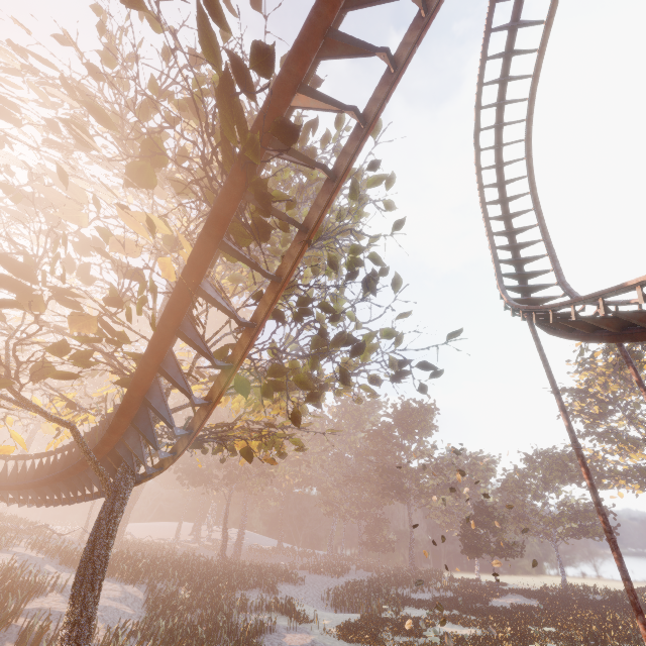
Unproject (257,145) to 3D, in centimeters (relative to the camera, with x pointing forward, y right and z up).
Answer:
(443, -89, 243)

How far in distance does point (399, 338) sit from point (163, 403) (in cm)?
627

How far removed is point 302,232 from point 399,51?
10.1ft

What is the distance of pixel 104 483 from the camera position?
7672 millimetres

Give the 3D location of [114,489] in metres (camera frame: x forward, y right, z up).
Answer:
(7.78, -5.02, -4.00)

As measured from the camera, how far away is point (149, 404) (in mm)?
6500

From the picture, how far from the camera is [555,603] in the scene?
104ft

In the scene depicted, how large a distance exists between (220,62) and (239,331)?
5.47 metres

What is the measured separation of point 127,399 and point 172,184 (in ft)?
16.3

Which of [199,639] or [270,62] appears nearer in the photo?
[270,62]

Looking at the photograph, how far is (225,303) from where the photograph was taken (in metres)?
5.66

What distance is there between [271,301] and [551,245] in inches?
534

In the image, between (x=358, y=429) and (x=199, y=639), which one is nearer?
(x=199, y=639)

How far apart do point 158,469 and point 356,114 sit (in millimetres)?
8323

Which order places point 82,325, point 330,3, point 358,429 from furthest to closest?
point 358,429
point 82,325
point 330,3

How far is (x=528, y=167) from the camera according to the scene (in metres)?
14.7

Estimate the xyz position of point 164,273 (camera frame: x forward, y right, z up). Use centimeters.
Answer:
(452, -223, 70)

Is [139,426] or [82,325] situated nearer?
[82,325]

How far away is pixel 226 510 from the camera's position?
46.1 metres

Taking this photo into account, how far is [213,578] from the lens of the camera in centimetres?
3059

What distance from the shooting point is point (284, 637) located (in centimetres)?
2006

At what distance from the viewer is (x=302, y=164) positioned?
16.8 feet

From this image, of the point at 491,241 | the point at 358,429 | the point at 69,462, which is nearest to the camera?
the point at 69,462
